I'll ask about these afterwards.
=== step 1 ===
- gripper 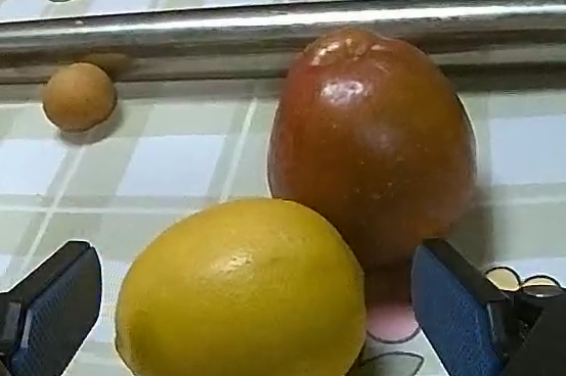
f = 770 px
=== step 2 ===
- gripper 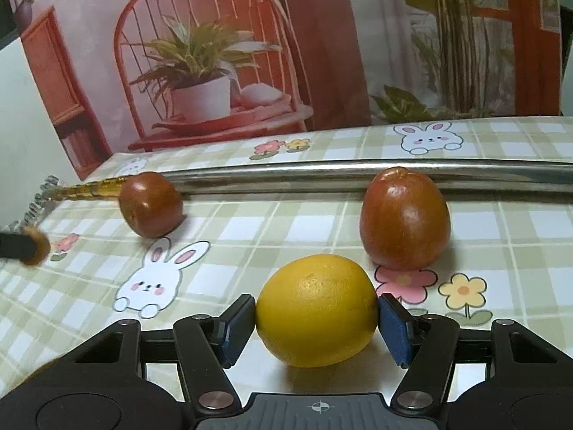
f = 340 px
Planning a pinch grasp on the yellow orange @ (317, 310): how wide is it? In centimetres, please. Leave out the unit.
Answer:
5.0
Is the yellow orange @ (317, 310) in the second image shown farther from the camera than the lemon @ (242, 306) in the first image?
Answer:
no
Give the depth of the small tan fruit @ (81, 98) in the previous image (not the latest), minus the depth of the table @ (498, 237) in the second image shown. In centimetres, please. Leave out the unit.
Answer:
9.0
